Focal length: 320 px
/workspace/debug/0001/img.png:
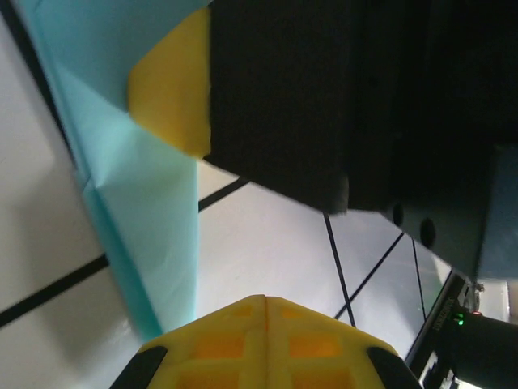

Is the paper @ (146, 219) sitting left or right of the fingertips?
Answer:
Should be left.
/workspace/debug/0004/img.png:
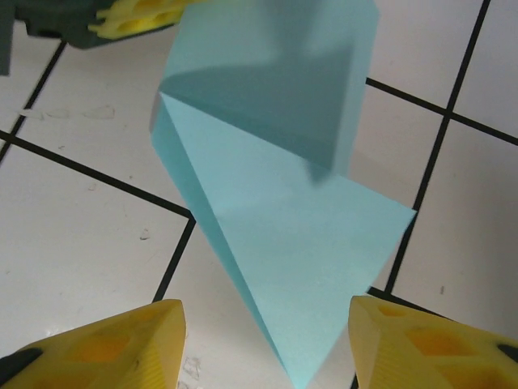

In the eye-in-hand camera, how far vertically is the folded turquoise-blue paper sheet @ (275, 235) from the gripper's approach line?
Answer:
Roughly 0.6 cm up.
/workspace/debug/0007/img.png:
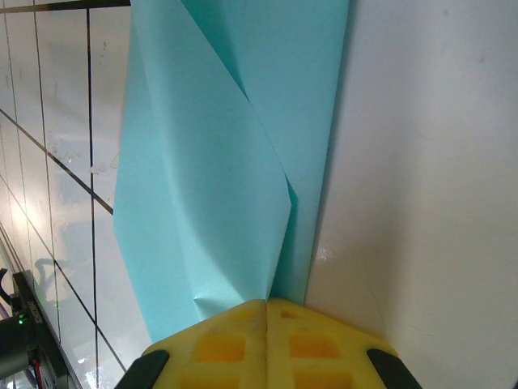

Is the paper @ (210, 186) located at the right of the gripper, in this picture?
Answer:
No
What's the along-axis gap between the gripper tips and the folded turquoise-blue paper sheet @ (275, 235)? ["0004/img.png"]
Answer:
3.4 cm from the fingertips.
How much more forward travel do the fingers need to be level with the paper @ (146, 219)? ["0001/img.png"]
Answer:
Roughly 2.1 cm.
